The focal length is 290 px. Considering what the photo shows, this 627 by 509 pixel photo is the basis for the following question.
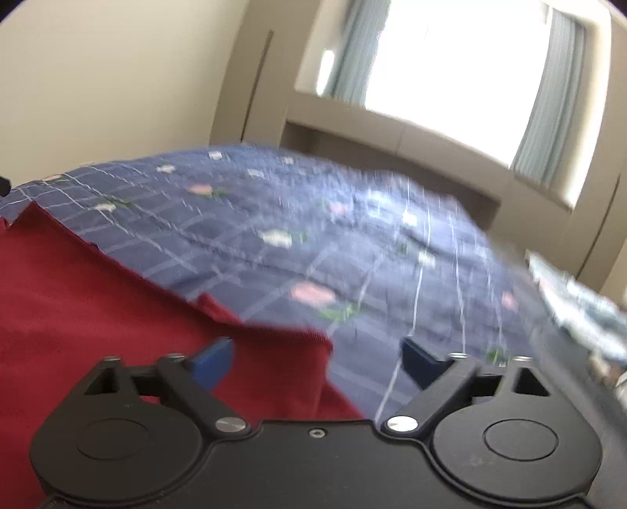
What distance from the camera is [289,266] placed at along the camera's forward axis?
35.6cm

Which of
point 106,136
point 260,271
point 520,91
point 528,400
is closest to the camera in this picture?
point 528,400

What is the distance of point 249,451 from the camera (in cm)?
4.9

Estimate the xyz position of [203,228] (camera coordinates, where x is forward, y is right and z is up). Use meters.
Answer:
(0.399, -0.164, 0.060)

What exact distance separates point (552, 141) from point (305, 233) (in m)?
2.124

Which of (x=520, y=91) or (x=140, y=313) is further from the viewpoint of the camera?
(x=520, y=91)

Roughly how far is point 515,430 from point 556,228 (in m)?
1.889

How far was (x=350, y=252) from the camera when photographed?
1.428ft

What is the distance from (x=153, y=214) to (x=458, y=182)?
1630 millimetres

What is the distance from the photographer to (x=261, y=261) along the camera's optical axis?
13.94 inches

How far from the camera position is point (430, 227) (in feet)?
2.275

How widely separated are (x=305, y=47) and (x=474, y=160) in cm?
119.6

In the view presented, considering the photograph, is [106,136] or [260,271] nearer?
[260,271]

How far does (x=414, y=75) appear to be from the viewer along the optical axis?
1.741m

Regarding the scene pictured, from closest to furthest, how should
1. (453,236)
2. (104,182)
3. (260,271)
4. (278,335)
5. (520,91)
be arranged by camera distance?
(278,335)
(260,271)
(104,182)
(453,236)
(520,91)

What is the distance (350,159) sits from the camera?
1.776 m

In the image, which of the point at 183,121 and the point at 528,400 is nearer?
the point at 528,400

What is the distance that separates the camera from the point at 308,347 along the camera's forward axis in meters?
0.193

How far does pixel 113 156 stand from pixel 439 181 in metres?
1.820

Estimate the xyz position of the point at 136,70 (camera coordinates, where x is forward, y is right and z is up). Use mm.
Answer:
(1000, -907, 1003)

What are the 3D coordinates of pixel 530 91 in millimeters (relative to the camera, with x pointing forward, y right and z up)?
(1423, 1569, 1315)

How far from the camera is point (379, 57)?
66.01 inches

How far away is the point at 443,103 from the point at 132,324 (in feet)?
7.371
